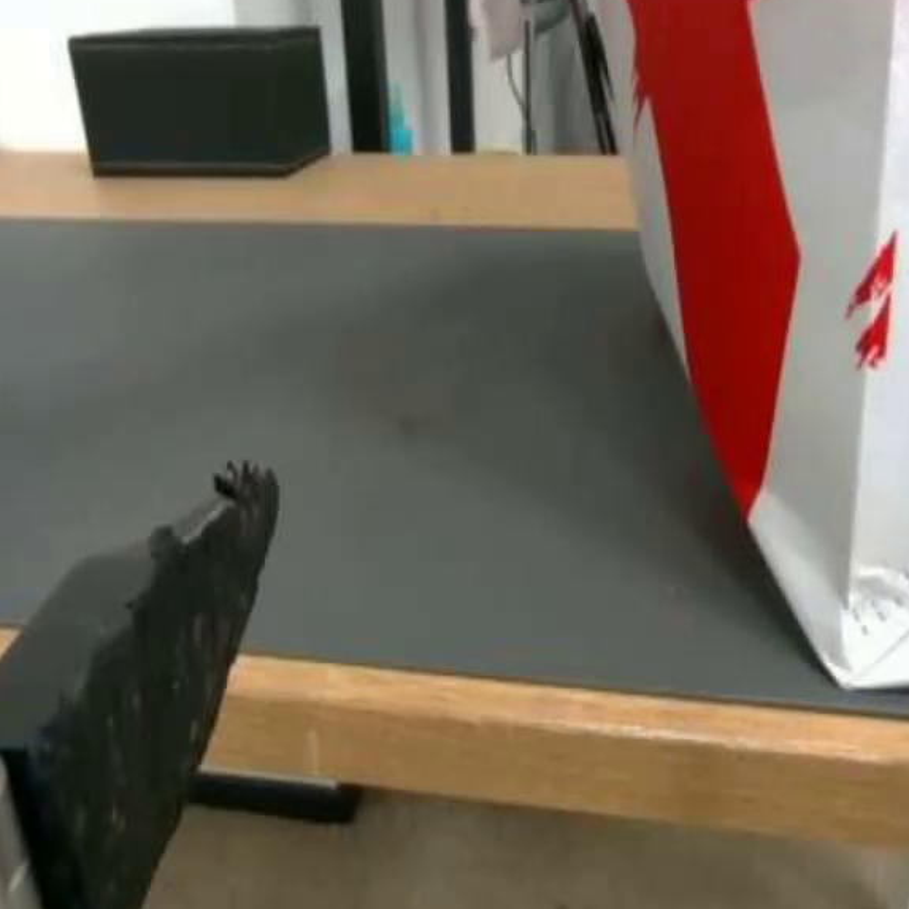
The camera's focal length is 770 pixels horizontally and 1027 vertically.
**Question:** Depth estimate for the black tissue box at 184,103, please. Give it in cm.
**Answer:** 71.7

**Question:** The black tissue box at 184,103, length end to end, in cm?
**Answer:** 22.9

